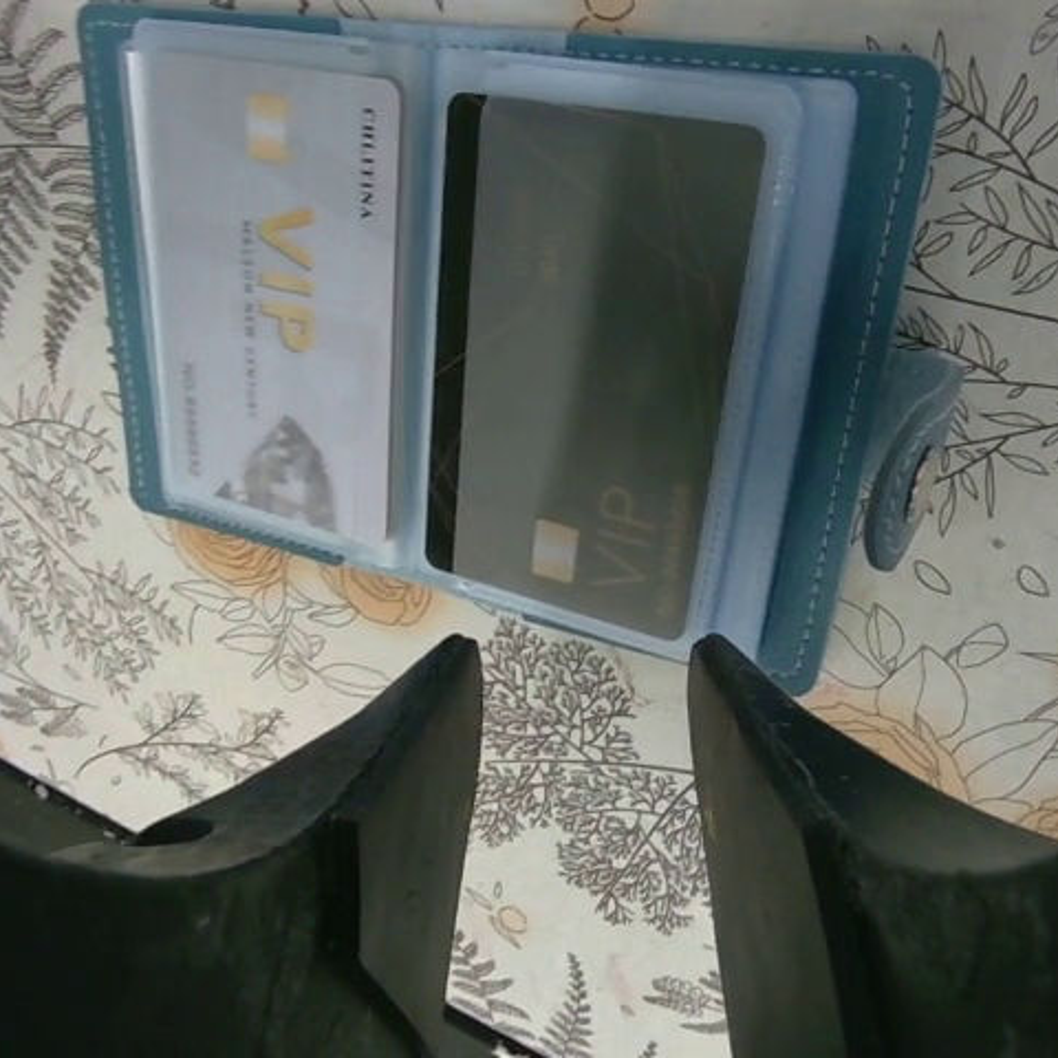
Give an estimate of the overall length of the dark card at pixel (596, 197).
8cm.
How much distance separates the camera from the dark card at pixel (596, 197)?
15cm.
Determine the length of the pale VIP card at pixel (265, 137).
9cm.
